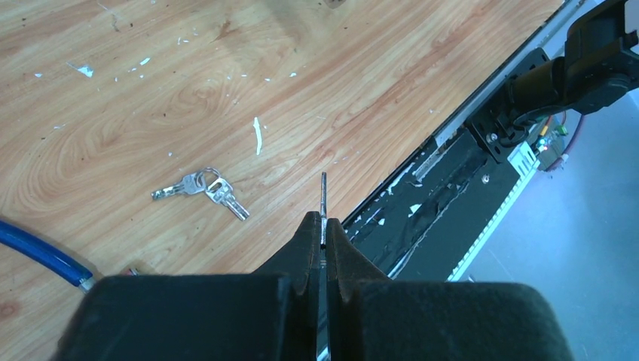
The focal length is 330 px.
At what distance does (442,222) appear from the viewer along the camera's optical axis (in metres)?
0.35

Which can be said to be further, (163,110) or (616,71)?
(616,71)

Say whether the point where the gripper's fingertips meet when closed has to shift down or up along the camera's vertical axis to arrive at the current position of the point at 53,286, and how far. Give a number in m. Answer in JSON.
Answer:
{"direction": "down", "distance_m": 0.052}

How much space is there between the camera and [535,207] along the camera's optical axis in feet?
1.36

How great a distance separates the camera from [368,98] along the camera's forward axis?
340mm

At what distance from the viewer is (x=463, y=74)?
401 millimetres

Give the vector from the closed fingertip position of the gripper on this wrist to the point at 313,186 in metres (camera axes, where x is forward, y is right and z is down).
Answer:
(0.153, -0.011, -0.016)

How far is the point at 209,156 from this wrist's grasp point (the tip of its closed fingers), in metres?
0.16

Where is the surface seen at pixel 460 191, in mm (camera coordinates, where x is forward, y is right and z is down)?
(367, 152, 9)

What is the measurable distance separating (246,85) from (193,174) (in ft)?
0.31

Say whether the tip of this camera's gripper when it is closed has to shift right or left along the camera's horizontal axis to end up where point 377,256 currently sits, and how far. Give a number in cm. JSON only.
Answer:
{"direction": "right", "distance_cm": 5.1}

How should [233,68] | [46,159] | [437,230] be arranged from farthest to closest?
[437,230], [233,68], [46,159]

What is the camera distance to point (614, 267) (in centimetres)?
46.0

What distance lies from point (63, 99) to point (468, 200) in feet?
1.27

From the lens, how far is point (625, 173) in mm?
508

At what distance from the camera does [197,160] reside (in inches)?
10.46

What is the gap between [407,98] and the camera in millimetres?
360

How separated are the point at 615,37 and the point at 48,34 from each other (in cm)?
47.8

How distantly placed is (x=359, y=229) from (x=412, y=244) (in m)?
0.06

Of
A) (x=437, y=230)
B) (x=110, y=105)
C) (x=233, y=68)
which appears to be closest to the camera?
(x=110, y=105)

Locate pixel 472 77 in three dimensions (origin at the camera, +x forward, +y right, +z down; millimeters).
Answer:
(407, 186, -135)

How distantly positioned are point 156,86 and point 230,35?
8.1cm

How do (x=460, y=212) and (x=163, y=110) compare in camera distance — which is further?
(x=460, y=212)

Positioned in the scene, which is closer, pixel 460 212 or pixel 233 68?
pixel 233 68

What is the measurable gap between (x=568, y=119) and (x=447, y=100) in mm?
222

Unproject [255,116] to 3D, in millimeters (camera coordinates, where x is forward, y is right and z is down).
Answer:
(290, -63, -60)

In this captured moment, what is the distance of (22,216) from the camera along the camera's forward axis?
8.55 inches
